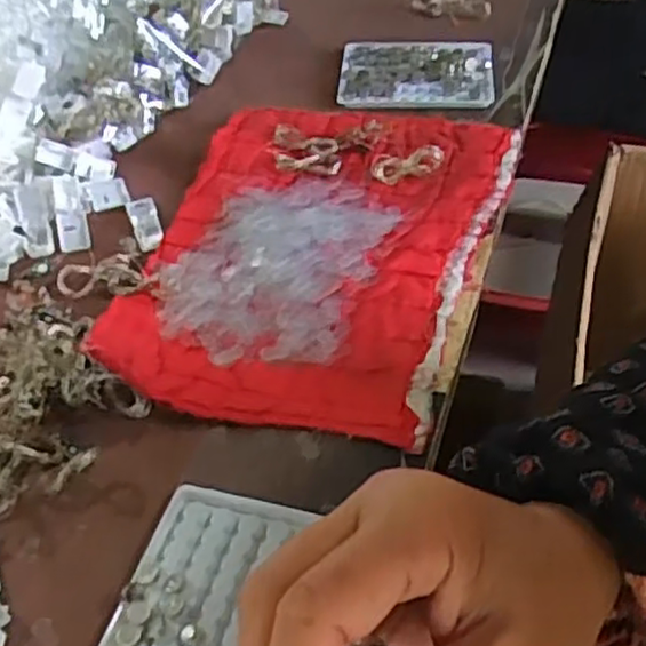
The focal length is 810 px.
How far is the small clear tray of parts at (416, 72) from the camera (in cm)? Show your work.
Edge pixels: (338, 77), (494, 77)
Real span: about 13.5 cm
Span in the image = 494 - 338 = 156 px
Distance = focal length * real span / span in the image = 810 * 13.5 / 156 = 70.1 cm
